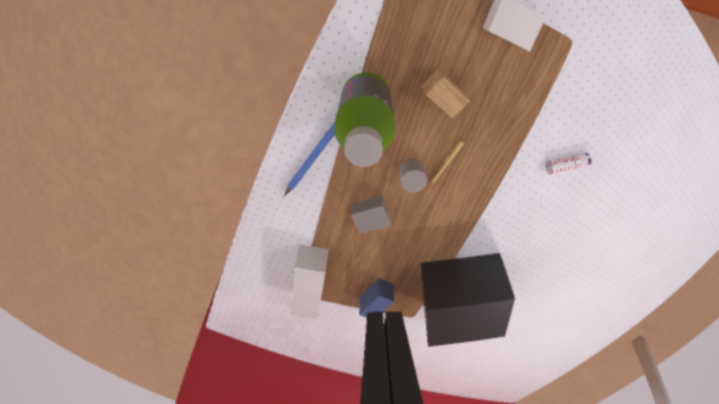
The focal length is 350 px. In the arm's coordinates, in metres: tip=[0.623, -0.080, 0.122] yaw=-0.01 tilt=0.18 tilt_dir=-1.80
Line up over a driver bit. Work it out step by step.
Driver bit: at (448, 161)
Where the gripper would land: (379, 145)
Offset right in the picture ≈ 0.089 m
Offset up in the picture ≈ -0.083 m
Picture right, in the arm's axes = (cos(yaw), sin(yaw)) = (cos(-0.01), sin(-0.01)) = (1.000, -0.010)
Picture up, in the arm's axes = (-sin(yaw), cos(yaw)) = (0.010, 1.000)
Move = offset right × picture right + offset up × picture up = 0.089 × (1.000, -0.010) + (-0.083) × (0.010, 1.000) = (0.088, -0.084) m
Goal = tip + move = (0.623, -0.080) + (0.088, -0.084) = (0.711, -0.164) m
Distance to move = √(0.088² + (-0.084)²) = 0.122 m
Lined up before the move (within 0.02 m)? 0.122 ≥ 0.02, so no
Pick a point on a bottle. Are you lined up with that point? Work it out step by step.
Bottle: at (365, 118)
Where the gripper would land: (379, 145)
Offset right in the picture ≈ -0.011 m
Offset up in the picture ≈ 0.013 m
Picture right, in the arm's axes = (cos(yaw), sin(yaw)) = (cos(-0.01), sin(-0.01)) = (1.000, -0.010)
Picture up, in the arm's axes = (-sin(yaw), cos(yaw)) = (0.010, 1.000)
Move = offset right × picture right + offset up × picture up = -0.011 × (1.000, -0.010) + 0.013 × (0.010, 1.000) = (-0.011, 0.013) m
Goal = tip + move = (0.623, -0.080) + (-0.011, 0.013) = (0.612, -0.067) m
Distance to move = √((-0.011)² + 0.013²) = 0.017 m
Lined up (within 0.02 m)? 0.017 < 0.02, so yes
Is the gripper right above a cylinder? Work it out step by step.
Cylinder: at (413, 175)
Where the gripper would land: (379, 145)
Offset right in the picture ≈ 0.044 m
Offset up in the picture ≈ -0.093 m
Picture right, in the arm's axes = (cos(yaw), sin(yaw)) = (cos(-0.01), sin(-0.01)) = (1.000, -0.010)
Picture up, in the arm's axes = (-sin(yaw), cos(yaw)) = (0.010, 1.000)
Move = offset right × picture right + offset up × picture up = 0.044 × (1.000, -0.010) + (-0.093) × (0.010, 1.000) = (0.043, -0.093) m
Goal = tip + move = (0.623, -0.080) + (0.043, -0.093) = (0.666, -0.173) m
Distance to move = √(0.043² + (-0.093)²) = 0.102 m
Lined up (within 0.02 m)? 0.102 ≥ 0.02, so no
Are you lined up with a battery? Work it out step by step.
Battery: at (568, 163)
Where the gripper would land: (379, 145)
Offset right in the picture ≈ 0.253 m
Offset up in the picture ≈ -0.071 m
Picture right, in the arm's axes = (cos(yaw), sin(yaw)) = (cos(-0.01), sin(-0.01)) = (1.000, -0.010)
Picture up, in the arm's axes = (-sin(yaw), cos(yaw)) = (0.010, 1.000)
Move = offset right × picture right + offset up × picture up = 0.253 × (1.000, -0.010) + (-0.071) × (0.010, 1.000) = (0.252, -0.074) m
Goal = tip + move = (0.623, -0.080) + (0.252, -0.074) = (0.875, -0.154) m
Distance to move = √(0.252² + (-0.074)²) = 0.263 m
Lined up (within 0.02 m)? 0.263 ≥ 0.02, so no
